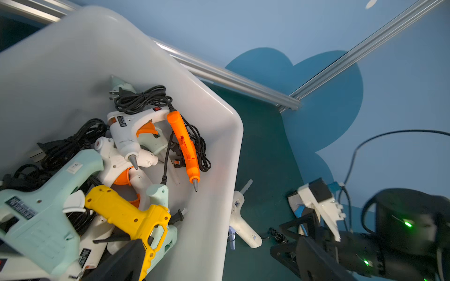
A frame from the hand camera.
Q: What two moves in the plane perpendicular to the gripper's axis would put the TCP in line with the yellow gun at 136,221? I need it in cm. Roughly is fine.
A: left: 11 centimeters / down: 9 centimeters
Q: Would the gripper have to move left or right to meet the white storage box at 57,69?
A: left
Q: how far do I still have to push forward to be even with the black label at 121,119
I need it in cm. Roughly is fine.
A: 19 centimeters
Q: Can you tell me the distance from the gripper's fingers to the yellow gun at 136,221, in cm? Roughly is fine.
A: 17 centimeters
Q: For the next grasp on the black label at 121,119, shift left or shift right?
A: left
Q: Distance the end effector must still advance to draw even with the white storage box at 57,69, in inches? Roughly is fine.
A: 6 inches
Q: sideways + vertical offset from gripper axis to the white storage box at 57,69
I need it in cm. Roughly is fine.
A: left: 20 centimeters / up: 9 centimeters
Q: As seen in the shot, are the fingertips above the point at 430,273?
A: yes
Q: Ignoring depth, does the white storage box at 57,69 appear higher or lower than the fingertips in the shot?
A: higher
